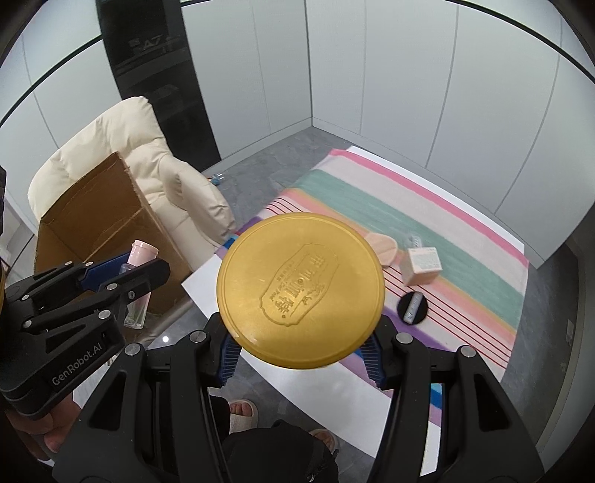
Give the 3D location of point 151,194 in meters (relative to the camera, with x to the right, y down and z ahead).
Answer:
(-0.447, -0.121, 0.590)

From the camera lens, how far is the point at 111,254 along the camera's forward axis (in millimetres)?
234

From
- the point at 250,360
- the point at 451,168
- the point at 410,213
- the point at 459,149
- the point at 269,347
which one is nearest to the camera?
the point at 269,347

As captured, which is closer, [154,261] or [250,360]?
[154,261]

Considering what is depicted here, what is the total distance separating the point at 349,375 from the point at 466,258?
1.025 feet

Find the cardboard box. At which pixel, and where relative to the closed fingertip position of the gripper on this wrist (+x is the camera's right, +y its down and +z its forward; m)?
(104, 219), offset (-0.507, -0.074, 0.310)

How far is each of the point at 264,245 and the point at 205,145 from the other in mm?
1279

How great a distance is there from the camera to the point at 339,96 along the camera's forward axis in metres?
1.242

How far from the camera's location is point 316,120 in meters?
1.538

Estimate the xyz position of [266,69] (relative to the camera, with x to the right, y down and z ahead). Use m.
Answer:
(-0.186, -0.949, 1.066)

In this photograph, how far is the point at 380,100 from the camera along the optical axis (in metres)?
1.054

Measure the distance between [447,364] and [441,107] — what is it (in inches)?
46.30

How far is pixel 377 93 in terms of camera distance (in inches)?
40.78

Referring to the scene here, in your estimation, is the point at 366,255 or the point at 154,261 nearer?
the point at 366,255

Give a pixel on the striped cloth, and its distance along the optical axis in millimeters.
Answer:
(465, 238), 389 millimeters

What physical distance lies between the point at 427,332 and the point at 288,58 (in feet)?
4.892

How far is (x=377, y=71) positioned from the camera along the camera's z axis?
3.068 feet

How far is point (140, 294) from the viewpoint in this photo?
4.45 inches

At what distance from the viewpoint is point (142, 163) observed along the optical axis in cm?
53.6
